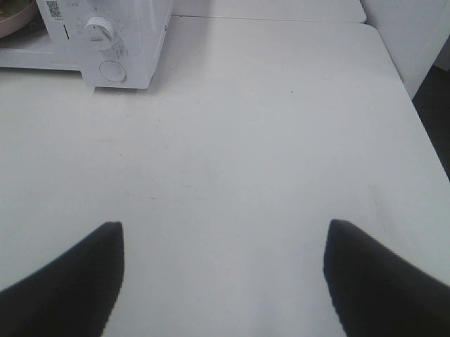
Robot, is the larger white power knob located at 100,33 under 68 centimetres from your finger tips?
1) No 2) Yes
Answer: 2) Yes
